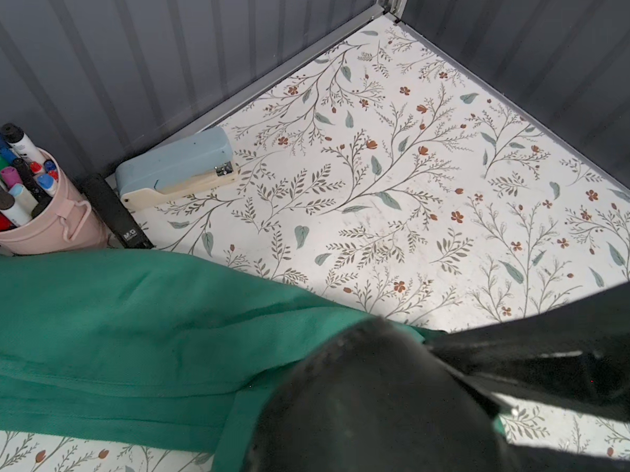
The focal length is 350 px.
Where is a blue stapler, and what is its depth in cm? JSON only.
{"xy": [186, 168], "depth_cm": 42.8}
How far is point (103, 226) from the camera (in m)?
0.42
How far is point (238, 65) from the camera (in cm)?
52.7
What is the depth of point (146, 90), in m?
0.45
